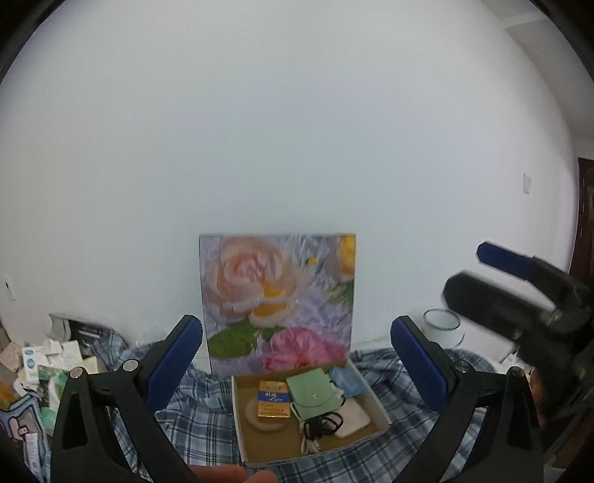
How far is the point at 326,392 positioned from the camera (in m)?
0.336

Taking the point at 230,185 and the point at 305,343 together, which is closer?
the point at 230,185

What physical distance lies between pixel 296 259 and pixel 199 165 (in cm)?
24.9

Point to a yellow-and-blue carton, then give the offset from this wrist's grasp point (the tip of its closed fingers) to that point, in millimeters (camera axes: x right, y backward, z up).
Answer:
(273,405), offset (-38, -180, -218)

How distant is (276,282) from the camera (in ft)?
1.356

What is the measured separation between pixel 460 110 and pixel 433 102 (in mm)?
122

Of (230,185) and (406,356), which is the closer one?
(406,356)

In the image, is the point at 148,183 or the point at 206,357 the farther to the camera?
the point at 206,357

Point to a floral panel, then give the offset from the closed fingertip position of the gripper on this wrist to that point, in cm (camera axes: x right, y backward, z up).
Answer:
[278, 297], offset (-3.3, -28.5, -5.2)

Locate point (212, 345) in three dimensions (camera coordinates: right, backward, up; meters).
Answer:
(-0.166, -0.402, -0.187)

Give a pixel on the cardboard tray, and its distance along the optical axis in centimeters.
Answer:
(375,399), 31.9 centimeters

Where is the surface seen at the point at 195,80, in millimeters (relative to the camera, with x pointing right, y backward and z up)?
(-195, -317, 329)

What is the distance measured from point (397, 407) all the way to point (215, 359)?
0.371 meters

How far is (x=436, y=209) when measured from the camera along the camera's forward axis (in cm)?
49.6

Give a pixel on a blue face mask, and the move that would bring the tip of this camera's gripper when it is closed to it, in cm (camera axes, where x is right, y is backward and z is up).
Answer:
(347, 381), offset (9.3, -23.3, -20.4)

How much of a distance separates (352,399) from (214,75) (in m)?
0.668

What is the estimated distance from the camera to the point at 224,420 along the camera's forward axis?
30.4 centimetres

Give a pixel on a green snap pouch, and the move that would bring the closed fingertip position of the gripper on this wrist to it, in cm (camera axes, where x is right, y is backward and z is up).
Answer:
[312, 392], offset (2.7, -20.9, -21.0)

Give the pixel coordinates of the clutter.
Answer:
(44, 368)

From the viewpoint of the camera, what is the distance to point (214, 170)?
376 millimetres

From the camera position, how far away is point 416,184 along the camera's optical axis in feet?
1.533

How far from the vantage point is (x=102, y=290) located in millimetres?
372

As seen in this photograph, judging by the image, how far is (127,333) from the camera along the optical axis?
40.5 cm
